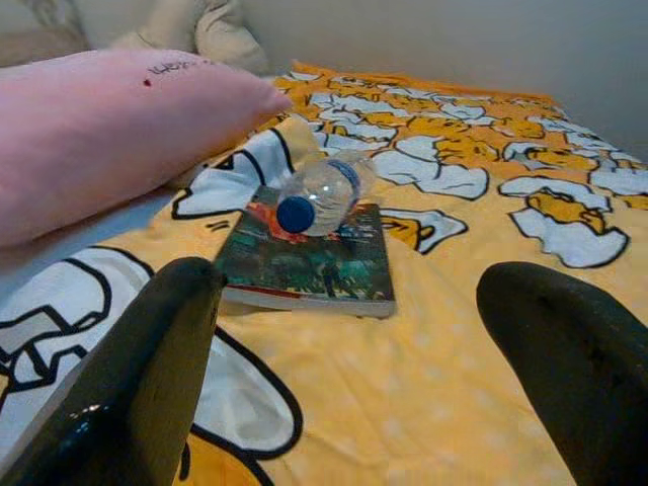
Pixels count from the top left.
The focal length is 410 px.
At which pixel can you see the bottle, and how far away, in centimetres? (Use 'skip' if it's out of view.)

(x=322, y=193), 35.2 cm

Which one's further back, the surface at (x=600, y=175) or the surface at (x=61, y=179)?

The surface at (x=600, y=175)

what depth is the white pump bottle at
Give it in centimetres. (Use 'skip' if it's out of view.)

skip

Find the book and give the pixel. (Use 'skip' if it's out of view.)

(x=308, y=265)

Give me the depth of the surface at (x=35, y=294). Give it in centimetres.

~32.0 cm

